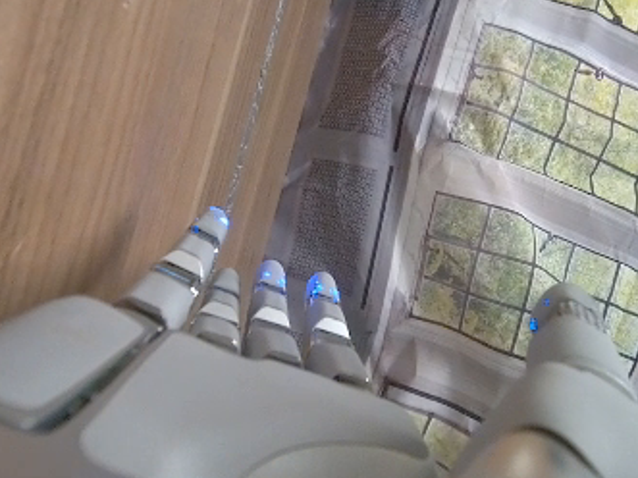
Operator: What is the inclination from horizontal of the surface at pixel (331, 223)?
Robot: around 78 deg
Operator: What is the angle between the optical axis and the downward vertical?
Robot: around 87 deg
